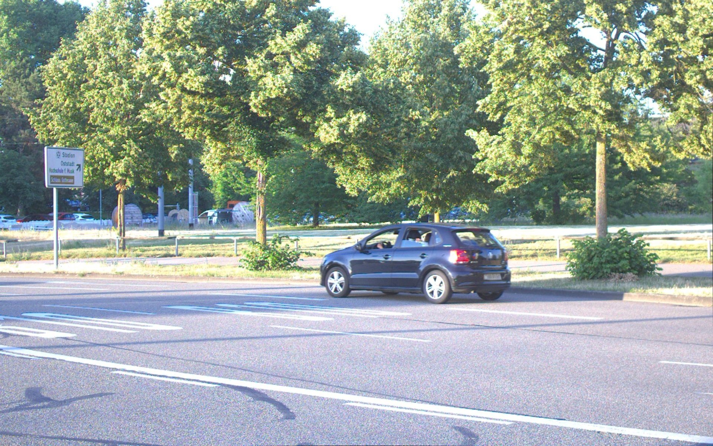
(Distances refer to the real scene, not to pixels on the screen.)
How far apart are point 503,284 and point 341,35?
13.4m

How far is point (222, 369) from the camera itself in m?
12.4

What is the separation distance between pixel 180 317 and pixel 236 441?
423 inches

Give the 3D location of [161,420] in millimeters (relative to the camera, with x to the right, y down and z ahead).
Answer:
(-1426, 1489, 9427)

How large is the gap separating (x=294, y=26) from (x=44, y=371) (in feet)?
69.8

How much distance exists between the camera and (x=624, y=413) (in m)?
9.99

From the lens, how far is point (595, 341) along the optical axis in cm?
1580

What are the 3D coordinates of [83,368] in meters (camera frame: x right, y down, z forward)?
(-2.67, 1.46, 12.53)

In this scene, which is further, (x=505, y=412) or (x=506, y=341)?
(x=506, y=341)

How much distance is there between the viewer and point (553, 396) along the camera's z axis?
10780 mm

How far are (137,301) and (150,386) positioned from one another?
38.5ft

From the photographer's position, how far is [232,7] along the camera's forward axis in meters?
32.2

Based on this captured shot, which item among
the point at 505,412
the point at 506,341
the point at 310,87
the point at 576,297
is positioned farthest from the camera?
the point at 310,87

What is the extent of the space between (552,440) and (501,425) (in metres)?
0.60

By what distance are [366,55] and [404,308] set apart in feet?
44.1

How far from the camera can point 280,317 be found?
19293 mm

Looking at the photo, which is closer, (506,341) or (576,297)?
(506,341)

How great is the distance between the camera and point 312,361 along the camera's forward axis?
43.5ft

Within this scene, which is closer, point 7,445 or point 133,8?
point 7,445

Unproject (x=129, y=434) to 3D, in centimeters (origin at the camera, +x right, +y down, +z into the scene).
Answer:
(-157, 149, 886)

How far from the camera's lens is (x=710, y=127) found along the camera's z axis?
25757 mm

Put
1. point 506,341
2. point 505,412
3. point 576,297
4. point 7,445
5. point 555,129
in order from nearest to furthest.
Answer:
point 7,445 < point 505,412 < point 506,341 < point 576,297 < point 555,129

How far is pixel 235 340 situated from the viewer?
15491 millimetres
